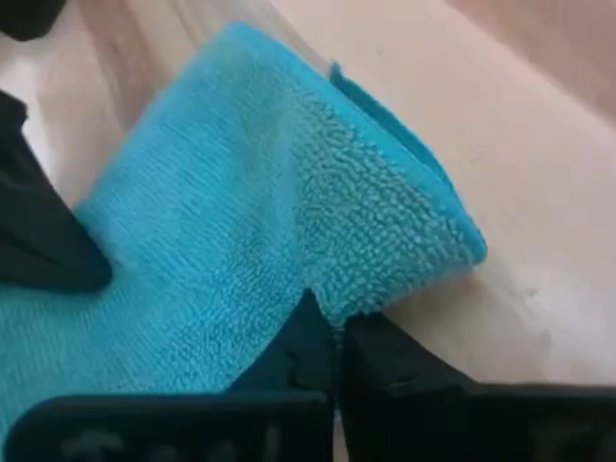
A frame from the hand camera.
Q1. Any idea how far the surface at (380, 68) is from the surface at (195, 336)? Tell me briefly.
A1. It comes to 10.9 centimeters.

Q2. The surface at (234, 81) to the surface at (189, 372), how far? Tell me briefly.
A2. About 8.6 centimeters apart.

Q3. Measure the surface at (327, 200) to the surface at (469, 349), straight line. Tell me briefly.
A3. 5.1 centimeters

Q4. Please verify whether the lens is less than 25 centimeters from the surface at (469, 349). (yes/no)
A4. yes

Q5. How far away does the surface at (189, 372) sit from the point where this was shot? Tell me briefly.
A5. Maybe 11.2 centimeters.

